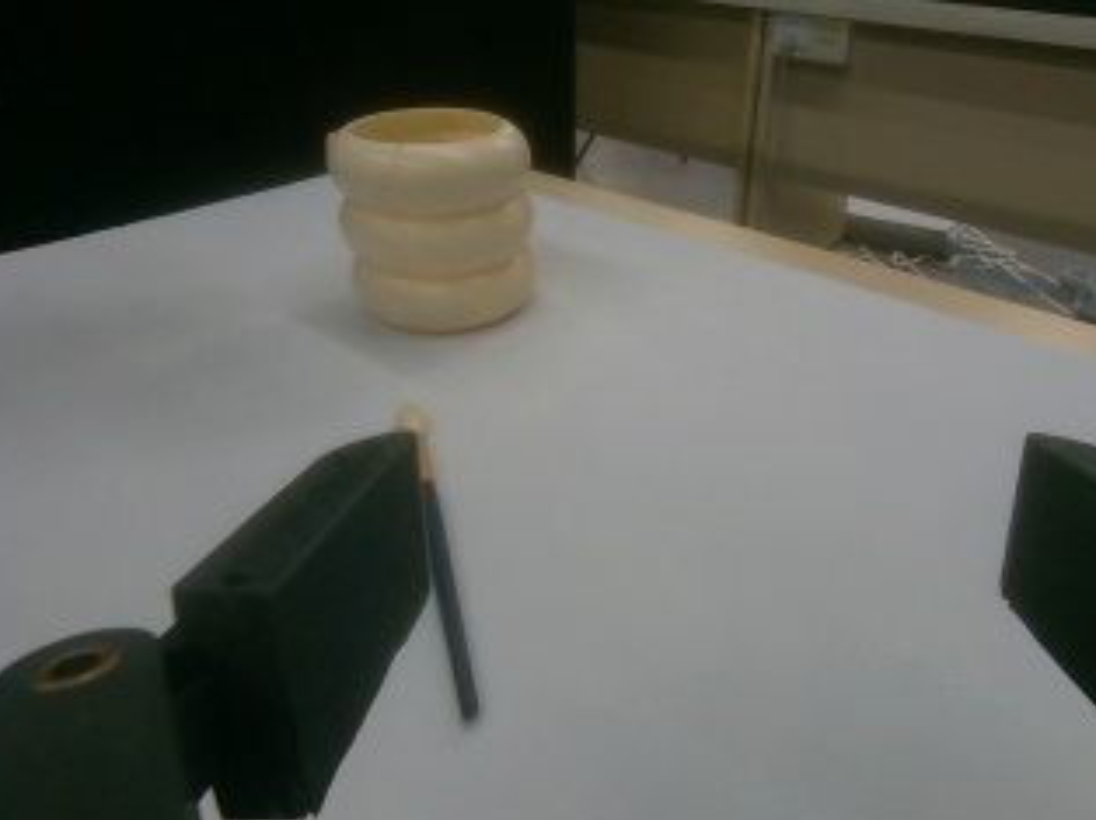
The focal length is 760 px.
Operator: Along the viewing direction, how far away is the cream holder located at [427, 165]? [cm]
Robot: 35.5 cm
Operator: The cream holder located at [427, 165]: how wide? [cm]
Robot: 9.9 cm
